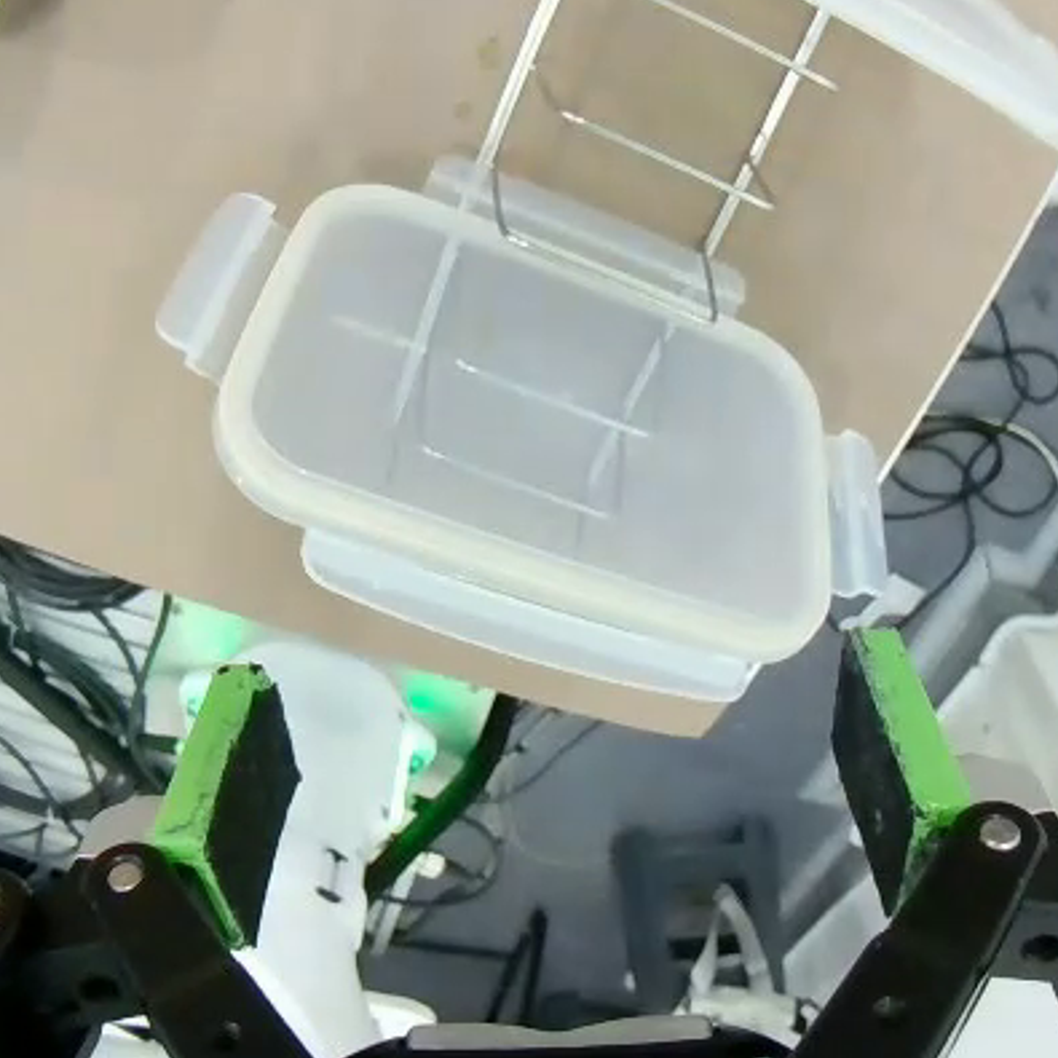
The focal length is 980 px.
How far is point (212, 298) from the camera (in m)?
0.25
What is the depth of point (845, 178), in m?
0.35
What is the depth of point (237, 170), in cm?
34.2
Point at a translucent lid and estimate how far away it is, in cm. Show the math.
Position in the image: (456, 400)
Edge pixels: (248, 322), (826, 521)
Apparent span = √((826 - 248)² + (521 - 322)²) = 611 px
Real span ≈ 18.2 cm
Depth = focal length · real span / apparent span = 980 · 18.2 / 611 = 29.2 cm
